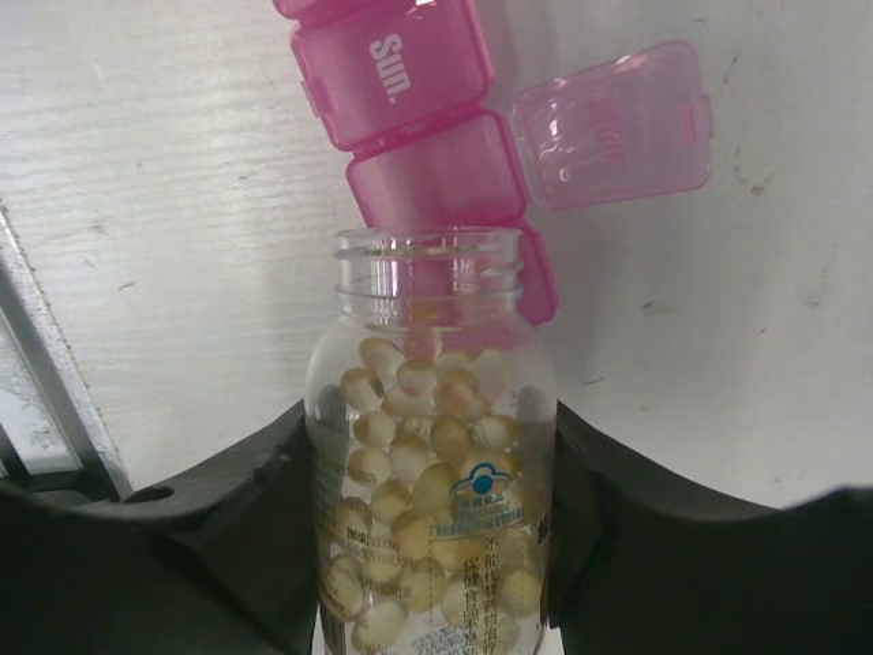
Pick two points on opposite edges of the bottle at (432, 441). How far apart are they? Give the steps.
Actual size ≈ 4.6 cm
Edges: (311, 441), (553, 441)
Size in the image = 553 - 311 = 242 px
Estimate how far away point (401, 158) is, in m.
0.12
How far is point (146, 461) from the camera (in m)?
0.19
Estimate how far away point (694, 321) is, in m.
0.16
